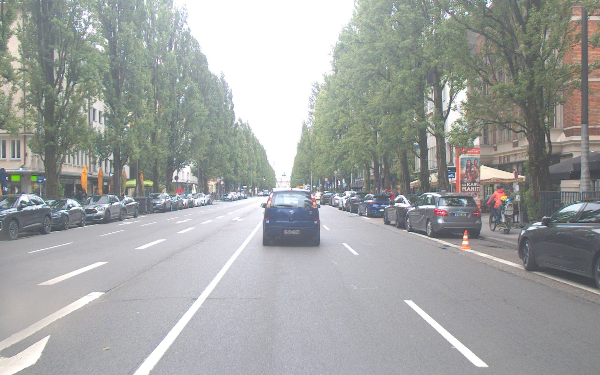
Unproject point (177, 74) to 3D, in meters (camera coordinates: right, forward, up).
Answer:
(-15.20, 67.98, 13.38)

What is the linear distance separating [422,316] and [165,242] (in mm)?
11613

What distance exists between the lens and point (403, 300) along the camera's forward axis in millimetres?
7901

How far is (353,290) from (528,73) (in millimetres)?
16960

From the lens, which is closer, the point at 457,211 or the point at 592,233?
the point at 592,233

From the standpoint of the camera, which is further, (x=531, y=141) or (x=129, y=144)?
(x=129, y=144)

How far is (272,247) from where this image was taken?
1537 centimetres

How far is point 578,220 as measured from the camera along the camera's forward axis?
31.9 feet

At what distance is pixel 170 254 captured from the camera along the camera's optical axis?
1355 centimetres

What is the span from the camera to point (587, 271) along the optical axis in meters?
9.08

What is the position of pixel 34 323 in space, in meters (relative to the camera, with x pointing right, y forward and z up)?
(-3.14, 6.47, -1.53)

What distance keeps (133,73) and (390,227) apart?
36521 mm

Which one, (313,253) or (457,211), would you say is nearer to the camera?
(313,253)

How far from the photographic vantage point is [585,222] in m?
9.43

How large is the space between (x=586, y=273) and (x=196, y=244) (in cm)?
1049

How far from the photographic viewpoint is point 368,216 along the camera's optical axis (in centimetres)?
3487

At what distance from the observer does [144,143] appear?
5437 cm

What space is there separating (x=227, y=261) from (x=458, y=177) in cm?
2352

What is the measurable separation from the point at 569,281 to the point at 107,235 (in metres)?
17.0

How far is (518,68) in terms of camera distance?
23903 mm

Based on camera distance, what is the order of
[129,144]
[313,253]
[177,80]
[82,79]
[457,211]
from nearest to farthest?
[313,253]
[457,211]
[82,79]
[129,144]
[177,80]

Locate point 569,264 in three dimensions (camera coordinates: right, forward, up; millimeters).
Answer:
(4733, 9683, -1284)

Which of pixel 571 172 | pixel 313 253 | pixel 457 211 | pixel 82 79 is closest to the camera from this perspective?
pixel 313 253
